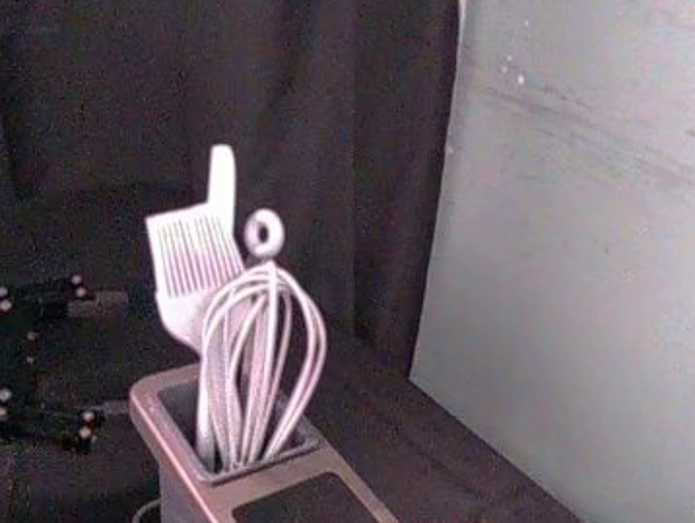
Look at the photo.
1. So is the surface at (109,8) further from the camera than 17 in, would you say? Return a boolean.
True
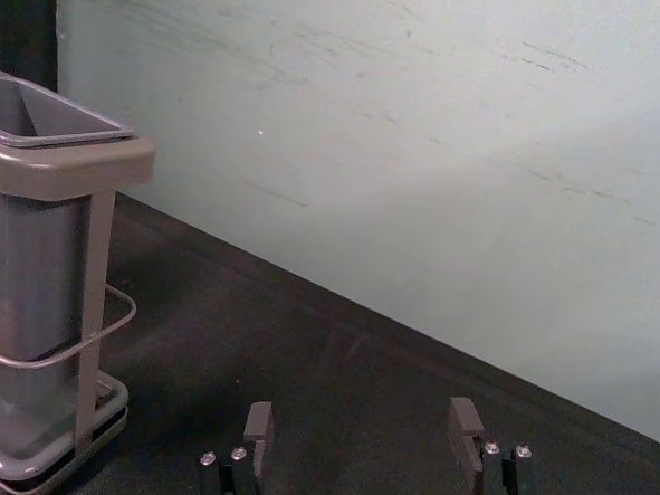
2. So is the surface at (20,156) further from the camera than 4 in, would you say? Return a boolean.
True
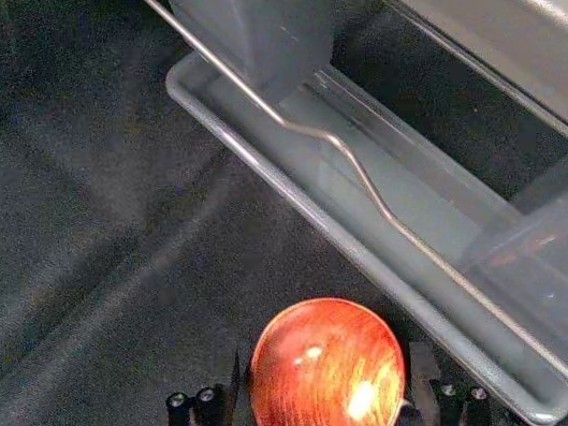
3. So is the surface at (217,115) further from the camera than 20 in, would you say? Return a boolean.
False
